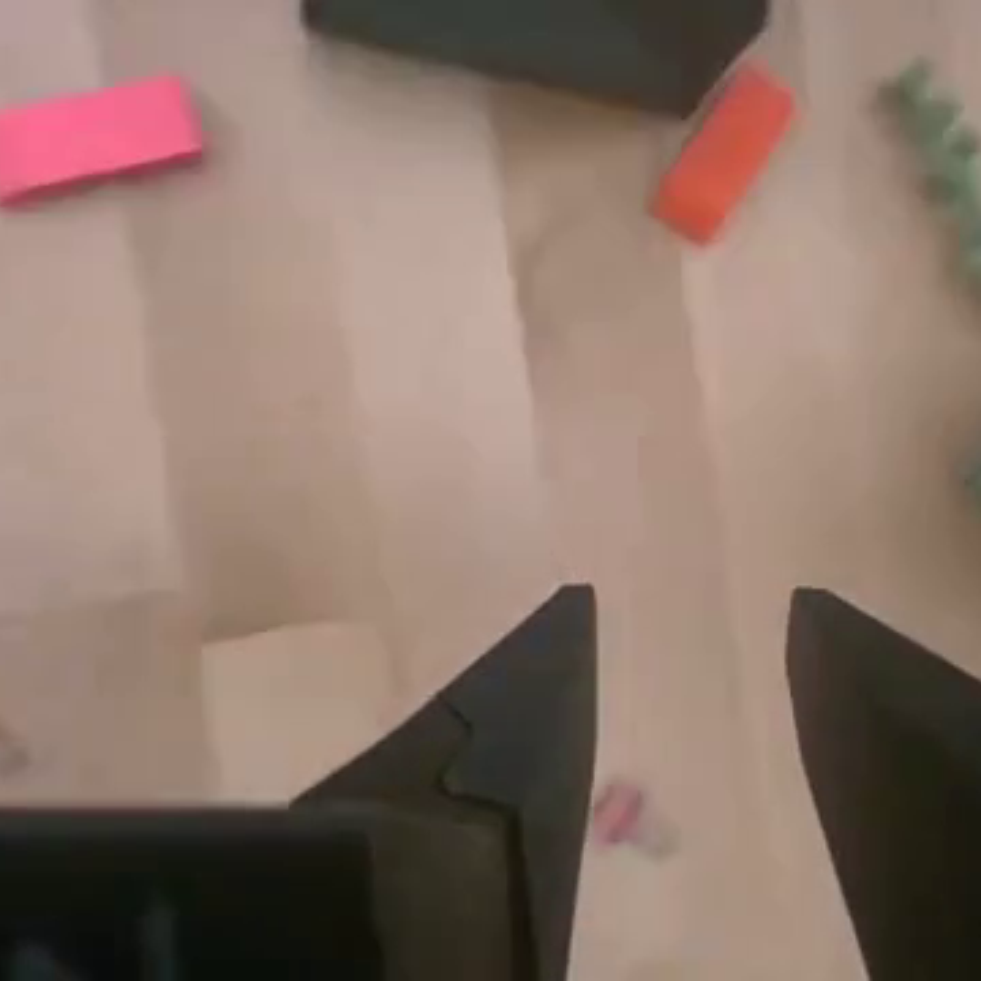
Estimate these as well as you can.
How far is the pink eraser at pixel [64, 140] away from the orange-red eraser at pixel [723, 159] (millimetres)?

Roughly 160 millimetres in a straight line.

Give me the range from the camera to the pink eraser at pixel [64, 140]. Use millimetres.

200 millimetres, roughly.

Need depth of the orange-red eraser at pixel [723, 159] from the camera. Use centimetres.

About 23.8 centimetres from the camera.

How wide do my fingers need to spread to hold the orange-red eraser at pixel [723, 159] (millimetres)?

Close to 20 millimetres.

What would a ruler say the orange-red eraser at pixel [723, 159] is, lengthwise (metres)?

Roughly 0.049 metres.

